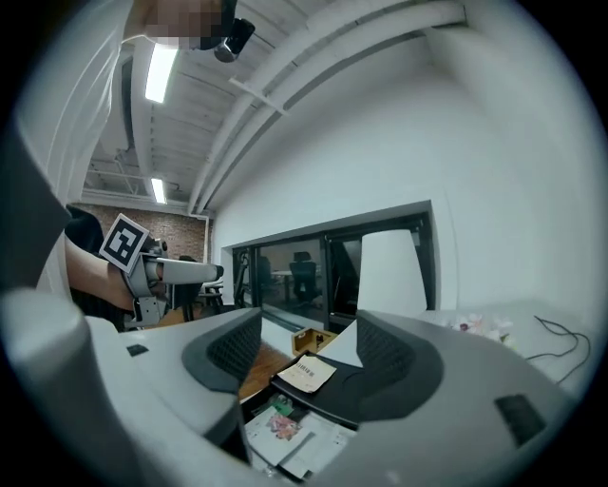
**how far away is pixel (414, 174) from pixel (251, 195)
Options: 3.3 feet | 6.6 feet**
6.6 feet

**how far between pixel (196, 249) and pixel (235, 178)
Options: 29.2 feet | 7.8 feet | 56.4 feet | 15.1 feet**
7.8 feet

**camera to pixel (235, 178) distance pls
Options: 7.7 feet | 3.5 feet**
7.7 feet

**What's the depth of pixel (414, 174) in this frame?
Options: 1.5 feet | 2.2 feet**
2.2 feet

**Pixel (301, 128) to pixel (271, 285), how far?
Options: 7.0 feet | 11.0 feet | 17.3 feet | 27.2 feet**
7.0 feet

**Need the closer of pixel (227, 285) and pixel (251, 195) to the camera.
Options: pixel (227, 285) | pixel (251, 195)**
pixel (251, 195)

